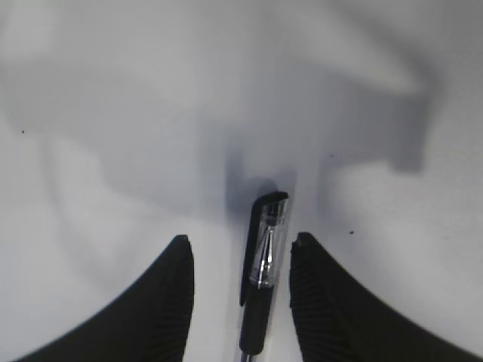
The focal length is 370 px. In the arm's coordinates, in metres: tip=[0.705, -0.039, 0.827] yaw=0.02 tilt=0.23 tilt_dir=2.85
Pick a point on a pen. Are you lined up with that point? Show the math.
Pen: at (266, 249)
Going straight down, the gripper lands at: (251, 213)
Error right in the picture ≈ 0.007 m
Error up in the picture ≈ -0.013 m
Picture right, in the arm's axes = (cos(yaw), sin(yaw)) = (cos(0.02), sin(0.02)) = (1.000, 0.020)
Picture up, in the arm's axes = (-sin(yaw), cos(yaw)) = (-0.020, 1.000)
Move = error right * picture right + error up * picture up = 0.007 * (1.000, 0.020) + (-0.013) * (-0.020, 1.000) = (0.007, -0.013) m
New position = tip + move = (0.705, -0.039) + (0.007, -0.013) = (0.712, -0.052) m
Length of the move = sqrt(0.007^2 + (-0.013)^2) = 0.015 m
Lined up (within 0.02 m)? 0.015 < 0.02, so yes
